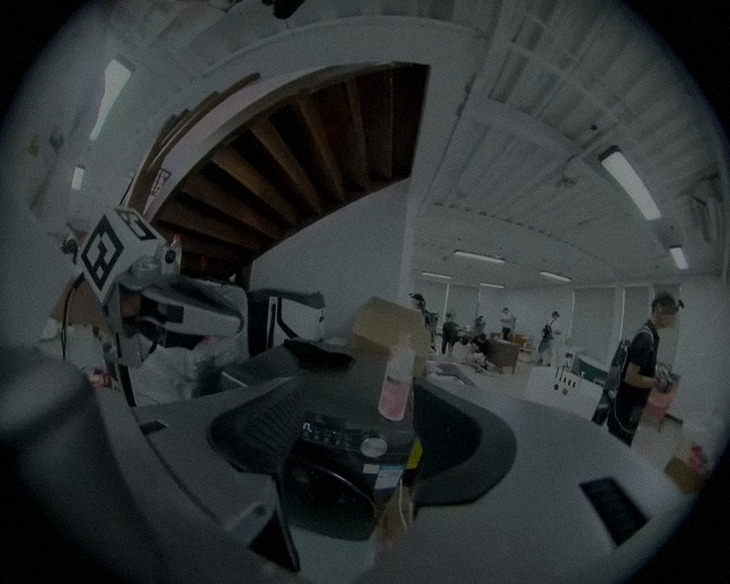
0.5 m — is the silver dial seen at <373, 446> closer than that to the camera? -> Yes.
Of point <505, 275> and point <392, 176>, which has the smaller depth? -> point <392, 176>
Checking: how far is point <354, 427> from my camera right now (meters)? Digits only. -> 0.3
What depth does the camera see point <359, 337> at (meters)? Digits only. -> 1.1
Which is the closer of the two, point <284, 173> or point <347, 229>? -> point <284, 173>
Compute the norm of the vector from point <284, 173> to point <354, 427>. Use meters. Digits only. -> 1.4
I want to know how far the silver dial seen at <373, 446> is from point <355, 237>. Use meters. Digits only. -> 1.7
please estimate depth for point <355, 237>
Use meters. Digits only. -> 1.8
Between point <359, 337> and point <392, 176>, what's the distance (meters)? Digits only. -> 1.7
